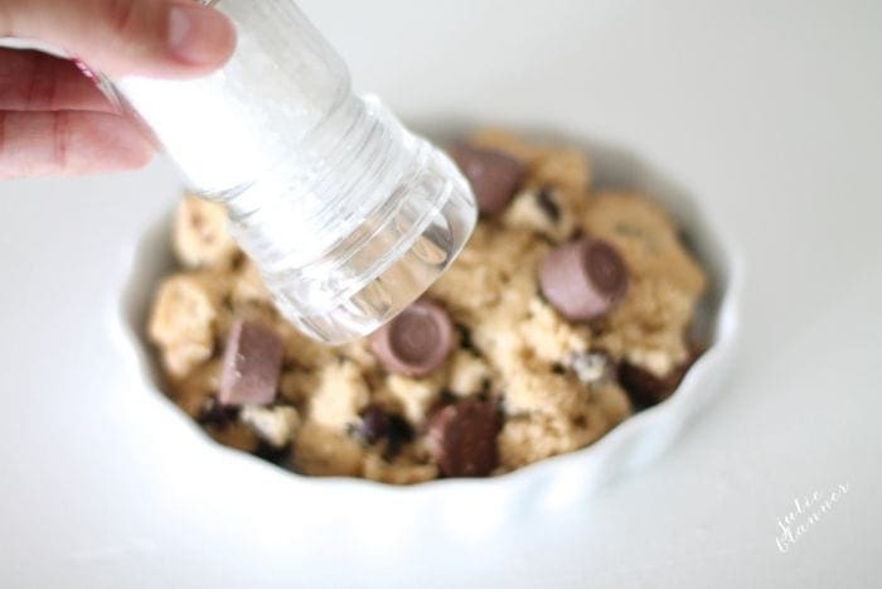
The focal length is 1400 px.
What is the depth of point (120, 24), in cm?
26.6
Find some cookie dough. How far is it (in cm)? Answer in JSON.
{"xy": [454, 338], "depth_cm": 34.3}
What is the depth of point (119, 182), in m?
0.415
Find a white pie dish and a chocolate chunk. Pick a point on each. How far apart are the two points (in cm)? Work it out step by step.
White pie dish: pixel (548, 471), depth ≈ 31.9 cm
Chocolate chunk: pixel (584, 279), depth ≈ 33.3 cm
Gap in the image plane ≈ 4.5 cm
Depth gap = 33.3 − 31.9 = 1.4 cm
Straight-line distance = √(gap in the image plane² + depth gap²) = √(4.5² + 1.4²) = 4.7 cm
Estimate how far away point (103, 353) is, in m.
0.378
